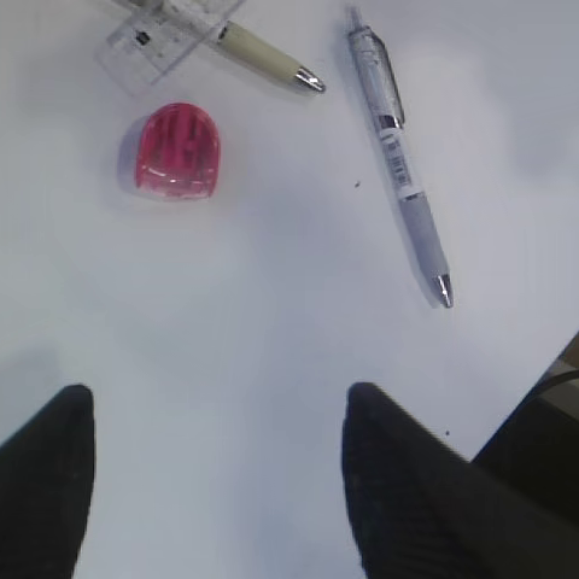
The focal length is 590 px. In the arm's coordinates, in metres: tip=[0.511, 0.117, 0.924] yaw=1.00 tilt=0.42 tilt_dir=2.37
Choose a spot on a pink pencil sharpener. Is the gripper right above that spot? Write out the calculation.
Pink pencil sharpener: at (177, 159)
Where the gripper would land: (185, 353)
Gap right in the image ~ -0.006 m
Gap up in the image ~ 0.087 m
Image right, in the arm's axes = (cos(yaw), sin(yaw)) = (cos(1.00), sin(1.00)) = (0.540, 0.841)
Image up, in the arm's axes = (-sin(yaw), cos(yaw)) = (-0.841, 0.540)
Move = gap right * image right + gap up * image up = -0.006 * (0.540, 0.841) + 0.087 * (-0.841, 0.540) = (-0.076, 0.042) m
New position = tip + move = (0.511, 0.117) + (-0.076, 0.042) = (0.435, 0.159) m
Distance to move = sqrt((-0.076)**2 + 0.042**2) = 0.087 m
Lined up (within 0.02 m)? 0.087 >= 0.02, so no
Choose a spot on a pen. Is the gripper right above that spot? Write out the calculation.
Pen: at (370, 54)
Where the gripper would land: (185, 353)
Gap right in the image ~ 0.084 m
Gap up in the image ~ 0.141 m
Image right, in the arm's axes = (cos(yaw), sin(yaw)) = (cos(1.00), sin(1.00)) = (0.540, 0.841)
Image up, in the arm's axes = (-sin(yaw), cos(yaw)) = (-0.841, 0.540)
Move = gap right * image right + gap up * image up = 0.084 * (0.540, 0.841) + 0.141 * (-0.841, 0.540) = (-0.073, 0.147) m
New position = tip + move = (0.511, 0.117) + (-0.073, 0.147) = (0.438, 0.264) m
Distance to move = sqrt((-0.073)**2 + 0.147**2) = 0.164 m
Lined up (within 0.02 m)? 0.164 >= 0.02, so no
